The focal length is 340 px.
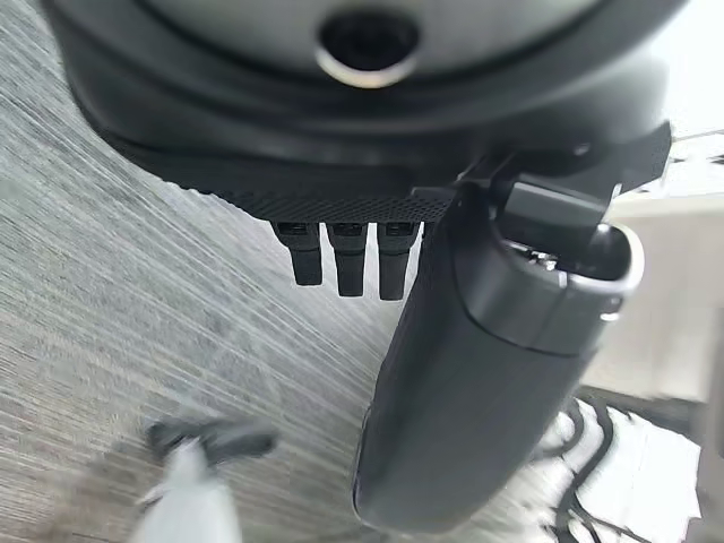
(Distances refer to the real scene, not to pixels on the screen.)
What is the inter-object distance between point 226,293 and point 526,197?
0.601 metres

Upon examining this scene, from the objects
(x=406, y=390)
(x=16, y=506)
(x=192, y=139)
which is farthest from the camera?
(x=16, y=506)

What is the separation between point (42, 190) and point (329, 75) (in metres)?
0.563

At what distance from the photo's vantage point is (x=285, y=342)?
67.0 cm

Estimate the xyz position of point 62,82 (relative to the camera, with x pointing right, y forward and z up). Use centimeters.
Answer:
(-39.5, 42.2, 25.5)

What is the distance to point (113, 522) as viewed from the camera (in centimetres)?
50.5

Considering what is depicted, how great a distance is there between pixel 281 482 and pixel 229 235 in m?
0.495

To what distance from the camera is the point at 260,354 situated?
0.639 meters

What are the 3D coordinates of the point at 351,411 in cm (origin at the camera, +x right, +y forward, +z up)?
(-6.2, 79.8, -29.3)

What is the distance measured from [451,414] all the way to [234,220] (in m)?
0.588

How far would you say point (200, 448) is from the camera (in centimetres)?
54.9

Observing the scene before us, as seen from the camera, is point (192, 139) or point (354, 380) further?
point (354, 380)

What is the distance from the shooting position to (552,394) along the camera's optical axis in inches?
2.74

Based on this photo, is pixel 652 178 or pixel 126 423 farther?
pixel 126 423

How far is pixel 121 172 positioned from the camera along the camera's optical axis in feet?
1.554

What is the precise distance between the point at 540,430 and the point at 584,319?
0.095ft

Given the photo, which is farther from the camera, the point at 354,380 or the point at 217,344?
the point at 354,380

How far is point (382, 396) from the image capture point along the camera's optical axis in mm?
90

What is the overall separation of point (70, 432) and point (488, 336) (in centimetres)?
62.5

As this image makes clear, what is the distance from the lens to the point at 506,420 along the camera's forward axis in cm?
7.4

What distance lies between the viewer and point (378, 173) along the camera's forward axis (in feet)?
0.202

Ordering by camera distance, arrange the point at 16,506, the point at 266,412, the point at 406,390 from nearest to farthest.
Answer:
the point at 406,390 < the point at 16,506 < the point at 266,412

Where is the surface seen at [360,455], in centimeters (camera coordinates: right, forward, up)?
(-0.5, 10.1, -5.0)
